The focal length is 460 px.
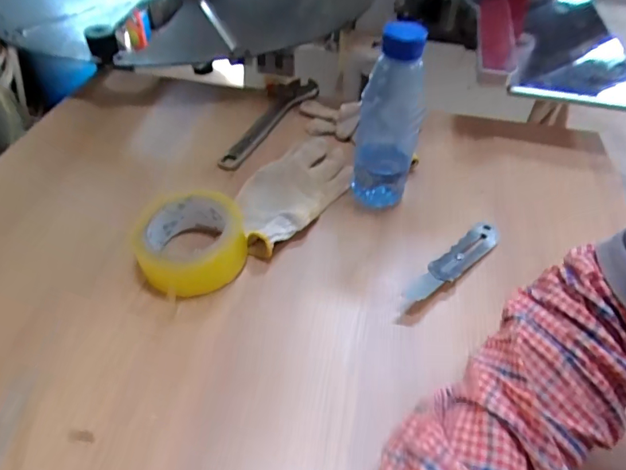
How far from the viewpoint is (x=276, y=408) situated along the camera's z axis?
398 mm

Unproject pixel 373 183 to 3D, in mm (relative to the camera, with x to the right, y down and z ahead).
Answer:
(69, -59, 522)

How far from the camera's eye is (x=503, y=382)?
0.938 ft

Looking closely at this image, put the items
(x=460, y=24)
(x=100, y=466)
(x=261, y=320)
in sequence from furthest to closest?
1. (x=460, y=24)
2. (x=261, y=320)
3. (x=100, y=466)

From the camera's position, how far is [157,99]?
681 mm

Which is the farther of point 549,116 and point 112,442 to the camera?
point 549,116

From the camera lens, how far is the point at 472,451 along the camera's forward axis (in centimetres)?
27.1

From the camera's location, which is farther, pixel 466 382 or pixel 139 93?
pixel 139 93

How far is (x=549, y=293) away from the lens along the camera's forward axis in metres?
0.307

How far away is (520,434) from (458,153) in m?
0.410

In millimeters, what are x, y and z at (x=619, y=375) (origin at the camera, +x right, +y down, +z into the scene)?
(184, 84, 274)

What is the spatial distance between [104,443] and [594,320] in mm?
362

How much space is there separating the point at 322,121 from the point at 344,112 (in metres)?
0.038

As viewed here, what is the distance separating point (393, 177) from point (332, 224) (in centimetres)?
8.6

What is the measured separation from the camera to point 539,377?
11.09 inches

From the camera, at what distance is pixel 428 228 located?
0.628m

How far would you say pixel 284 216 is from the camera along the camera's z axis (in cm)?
49.8

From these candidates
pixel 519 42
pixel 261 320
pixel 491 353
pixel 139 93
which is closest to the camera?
pixel 491 353

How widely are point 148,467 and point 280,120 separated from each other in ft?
1.475

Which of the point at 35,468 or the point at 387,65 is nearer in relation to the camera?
the point at 35,468

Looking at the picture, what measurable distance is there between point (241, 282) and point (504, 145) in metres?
0.415

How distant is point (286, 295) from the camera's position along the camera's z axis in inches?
18.02

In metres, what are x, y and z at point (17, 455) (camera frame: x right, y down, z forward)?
(-0.214, 0.160, 0.332)
